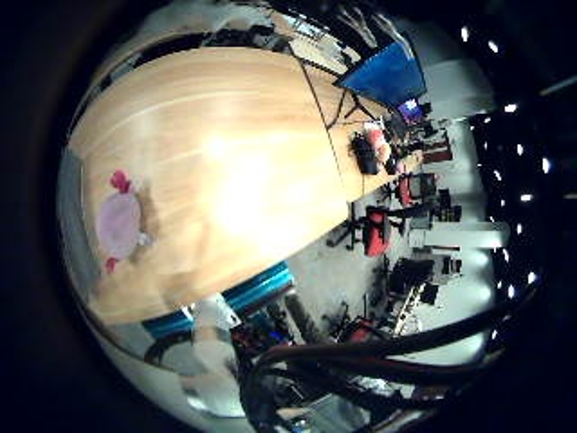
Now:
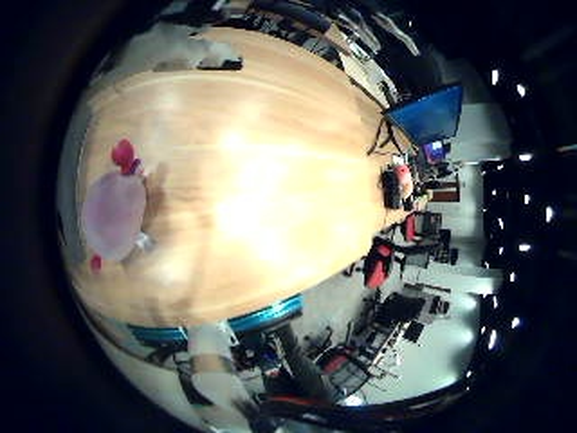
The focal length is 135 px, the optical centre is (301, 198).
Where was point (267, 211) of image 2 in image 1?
[232, 194]
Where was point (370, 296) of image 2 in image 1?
[379, 266]
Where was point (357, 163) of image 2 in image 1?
[315, 136]
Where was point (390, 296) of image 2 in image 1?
[399, 263]
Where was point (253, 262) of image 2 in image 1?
[228, 236]
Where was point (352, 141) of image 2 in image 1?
[306, 118]
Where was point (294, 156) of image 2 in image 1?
[247, 144]
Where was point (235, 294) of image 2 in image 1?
[220, 267]
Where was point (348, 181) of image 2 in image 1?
[307, 154]
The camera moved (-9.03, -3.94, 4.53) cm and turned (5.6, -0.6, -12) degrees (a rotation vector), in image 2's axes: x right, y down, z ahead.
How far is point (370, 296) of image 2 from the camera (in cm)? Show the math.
In image 1: (379, 266)
Lens distortion: too large to triangulate
Estimated depth ≈ 185.4 cm
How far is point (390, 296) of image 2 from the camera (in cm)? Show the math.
In image 1: (399, 263)
Lens distortion: too large to triangulate
Estimated depth ≈ 160.7 cm
